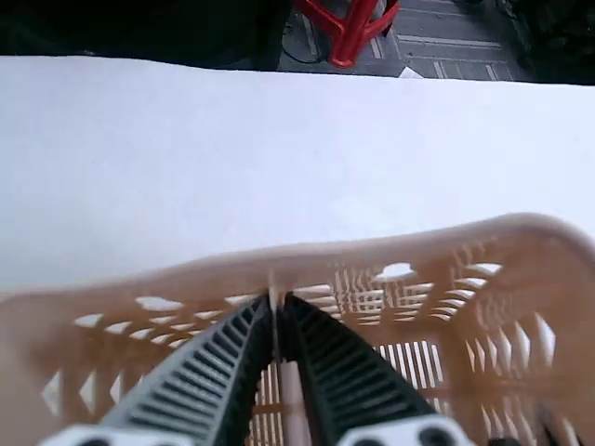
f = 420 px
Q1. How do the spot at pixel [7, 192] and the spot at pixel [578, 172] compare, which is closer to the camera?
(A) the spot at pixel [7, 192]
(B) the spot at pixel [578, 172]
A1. (A)

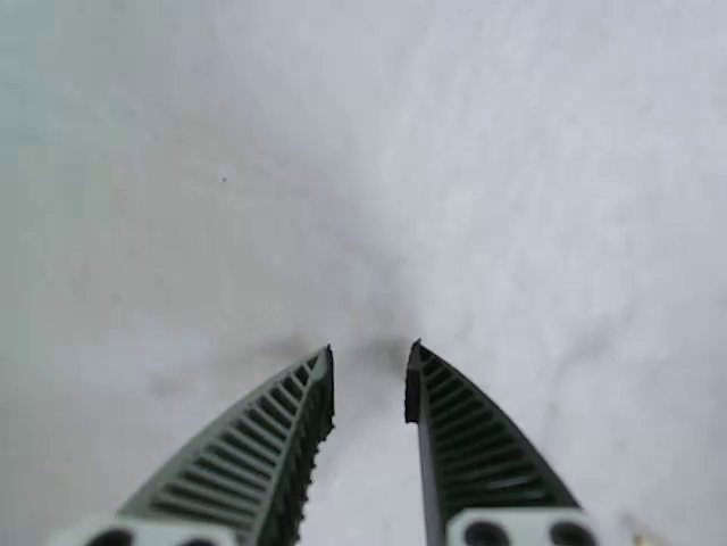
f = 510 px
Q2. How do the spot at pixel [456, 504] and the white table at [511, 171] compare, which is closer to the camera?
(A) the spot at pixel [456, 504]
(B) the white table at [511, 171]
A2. (A)

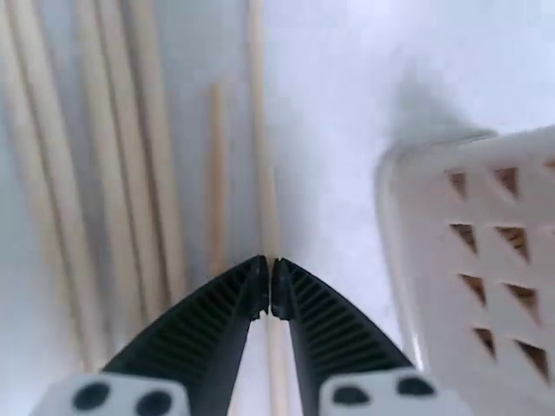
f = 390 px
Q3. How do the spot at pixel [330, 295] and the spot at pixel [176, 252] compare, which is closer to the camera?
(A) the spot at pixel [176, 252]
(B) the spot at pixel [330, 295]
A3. (B)

